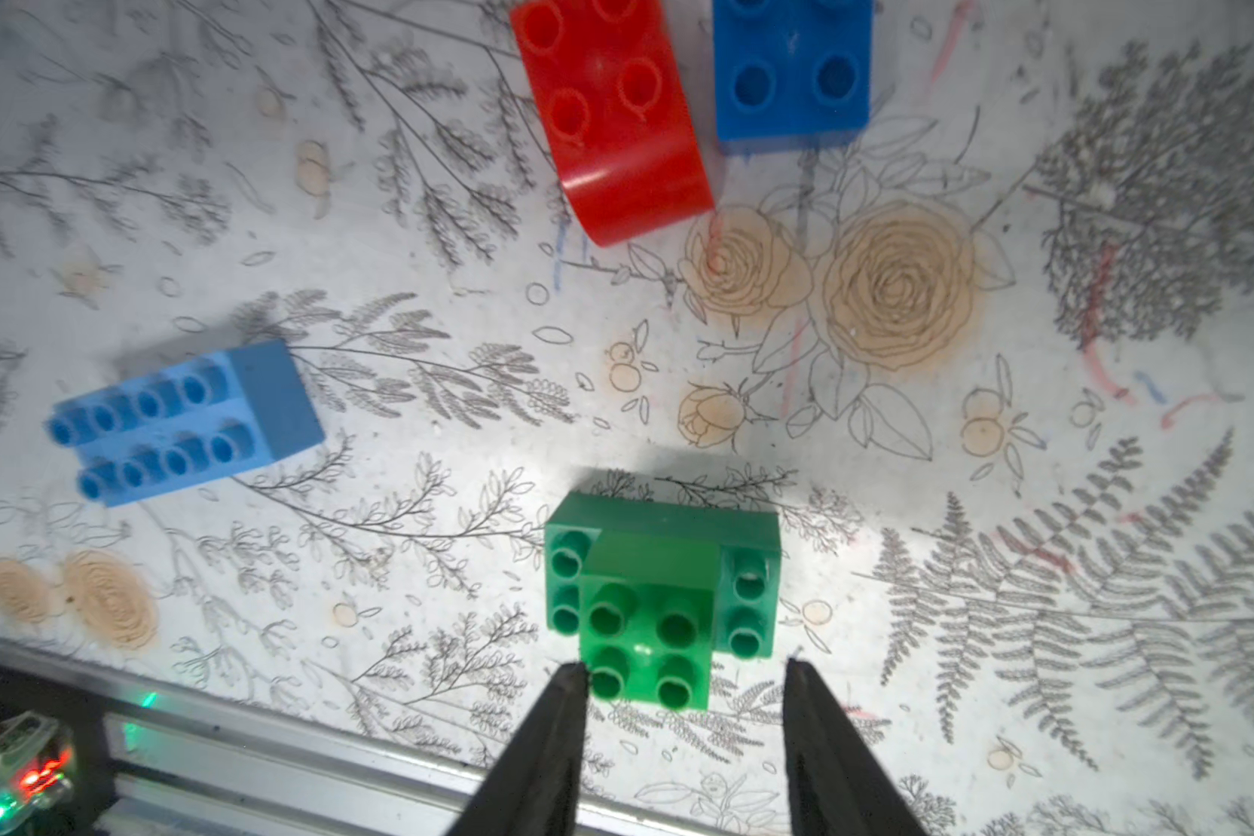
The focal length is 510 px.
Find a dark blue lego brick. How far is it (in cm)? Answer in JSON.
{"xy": [789, 0], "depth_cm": 10.2}
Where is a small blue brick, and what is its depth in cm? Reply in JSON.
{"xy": [191, 424], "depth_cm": 14.2}
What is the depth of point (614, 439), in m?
0.148
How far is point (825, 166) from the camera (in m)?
0.124
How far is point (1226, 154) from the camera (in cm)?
11.4
